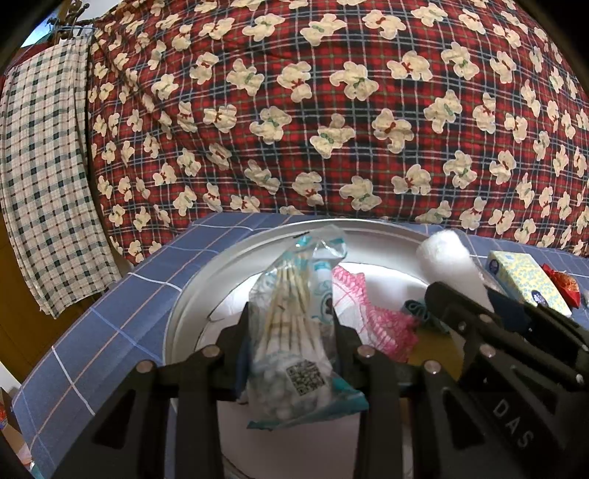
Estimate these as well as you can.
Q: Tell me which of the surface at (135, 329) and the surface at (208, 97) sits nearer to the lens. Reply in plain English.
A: Pretty sure it's the surface at (135, 329).
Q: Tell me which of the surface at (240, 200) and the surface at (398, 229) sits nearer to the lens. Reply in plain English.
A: Pretty sure it's the surface at (398, 229).
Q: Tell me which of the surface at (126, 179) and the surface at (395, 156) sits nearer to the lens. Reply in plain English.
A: Pretty sure it's the surface at (395, 156).
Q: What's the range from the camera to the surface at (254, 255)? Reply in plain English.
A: Estimated at 246 mm.
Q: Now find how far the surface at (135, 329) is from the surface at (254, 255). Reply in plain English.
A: Just about 166 mm.
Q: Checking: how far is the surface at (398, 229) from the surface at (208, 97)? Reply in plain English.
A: Around 415 mm.
